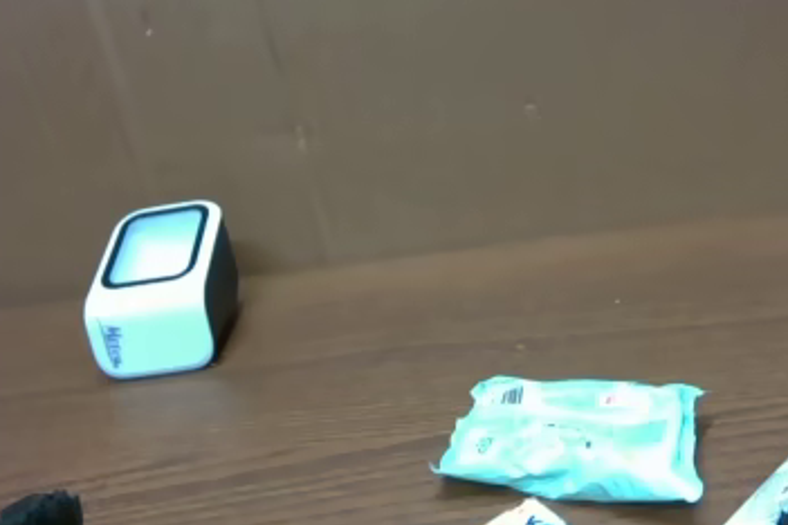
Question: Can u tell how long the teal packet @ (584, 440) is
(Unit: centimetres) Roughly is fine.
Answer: Roughly 12 centimetres.

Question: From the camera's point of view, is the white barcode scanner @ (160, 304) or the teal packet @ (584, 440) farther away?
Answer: The white barcode scanner.

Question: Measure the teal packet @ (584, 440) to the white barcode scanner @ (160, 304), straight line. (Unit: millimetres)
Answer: Roughly 317 millimetres.

